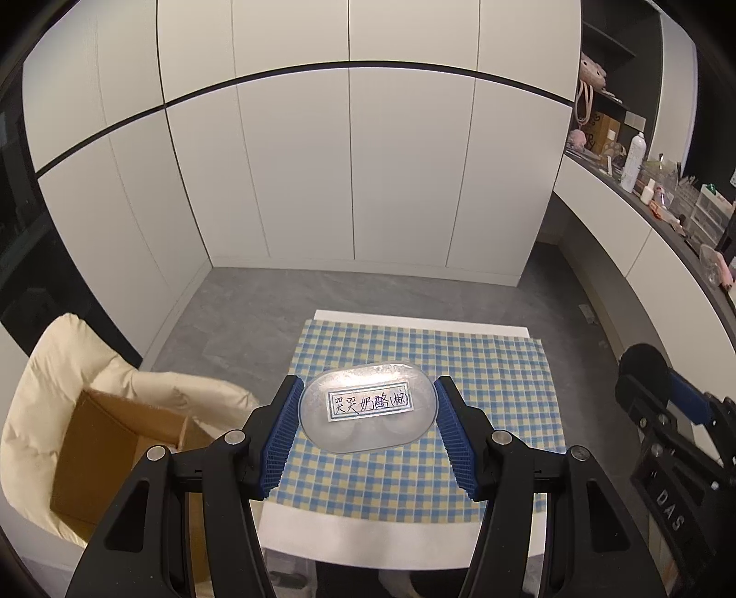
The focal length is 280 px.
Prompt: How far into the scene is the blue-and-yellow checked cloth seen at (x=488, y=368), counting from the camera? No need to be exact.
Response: 0.57 m

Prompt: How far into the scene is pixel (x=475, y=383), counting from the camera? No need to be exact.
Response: 0.55 m

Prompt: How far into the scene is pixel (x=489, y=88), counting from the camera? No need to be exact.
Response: 0.73 m

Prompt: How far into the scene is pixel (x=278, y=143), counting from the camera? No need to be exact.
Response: 0.99 m

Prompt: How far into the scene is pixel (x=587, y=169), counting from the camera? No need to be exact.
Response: 0.70 m

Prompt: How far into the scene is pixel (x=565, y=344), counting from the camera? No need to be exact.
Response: 1.15 m

